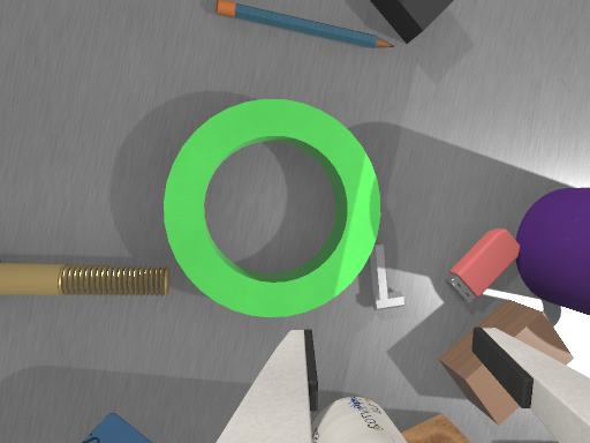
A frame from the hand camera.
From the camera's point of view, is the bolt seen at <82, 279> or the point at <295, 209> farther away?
the point at <295, 209>
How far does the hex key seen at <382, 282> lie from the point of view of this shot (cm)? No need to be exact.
25 centimeters
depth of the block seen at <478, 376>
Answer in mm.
236 millimeters
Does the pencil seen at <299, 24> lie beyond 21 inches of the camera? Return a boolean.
false
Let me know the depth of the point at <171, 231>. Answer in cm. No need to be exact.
21 centimeters
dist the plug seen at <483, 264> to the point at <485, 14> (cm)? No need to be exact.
15 centimeters
